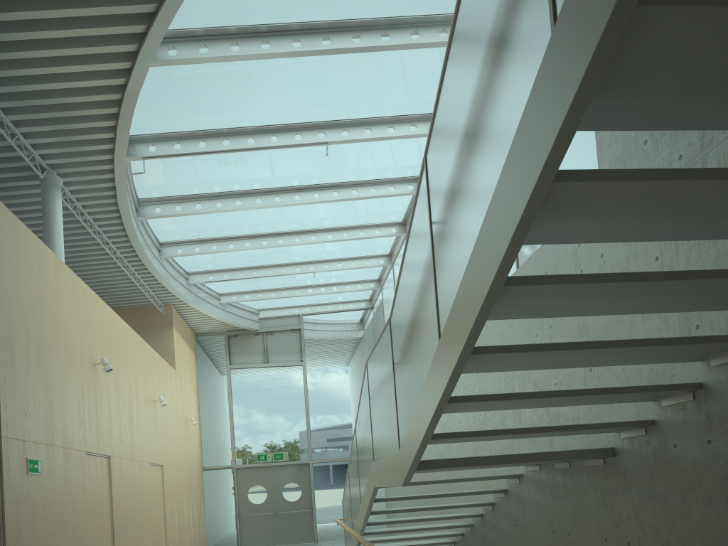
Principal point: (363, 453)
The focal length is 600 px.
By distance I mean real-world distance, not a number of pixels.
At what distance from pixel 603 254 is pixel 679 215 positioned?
240 centimetres

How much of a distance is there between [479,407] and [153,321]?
1090cm

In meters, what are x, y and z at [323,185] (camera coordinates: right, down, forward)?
(-0.63, -4.14, 9.31)

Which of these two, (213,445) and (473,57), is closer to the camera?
(473,57)

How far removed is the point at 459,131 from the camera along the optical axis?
2.50m

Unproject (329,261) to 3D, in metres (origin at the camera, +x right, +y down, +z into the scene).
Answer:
(-0.73, -4.07, 12.82)

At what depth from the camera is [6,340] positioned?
5.17m

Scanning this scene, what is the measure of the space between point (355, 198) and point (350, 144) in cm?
123

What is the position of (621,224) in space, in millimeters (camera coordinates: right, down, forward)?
(932, -830, 2185)

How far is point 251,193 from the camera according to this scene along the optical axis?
9.26 m

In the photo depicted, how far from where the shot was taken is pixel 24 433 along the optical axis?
17.7 ft

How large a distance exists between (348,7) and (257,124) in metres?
2.07

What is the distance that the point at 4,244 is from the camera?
5.26 meters

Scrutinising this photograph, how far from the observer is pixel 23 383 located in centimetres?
545

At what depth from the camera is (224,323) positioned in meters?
15.0

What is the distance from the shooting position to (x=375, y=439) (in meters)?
5.70

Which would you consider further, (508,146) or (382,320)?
(382,320)

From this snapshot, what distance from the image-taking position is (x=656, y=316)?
12.4ft

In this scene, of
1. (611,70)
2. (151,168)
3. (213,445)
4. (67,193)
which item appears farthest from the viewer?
(213,445)

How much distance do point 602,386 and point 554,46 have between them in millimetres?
3241

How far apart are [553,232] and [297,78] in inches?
227

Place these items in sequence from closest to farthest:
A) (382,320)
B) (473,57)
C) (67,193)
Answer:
(473,57), (67,193), (382,320)

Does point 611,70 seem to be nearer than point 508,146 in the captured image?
Yes
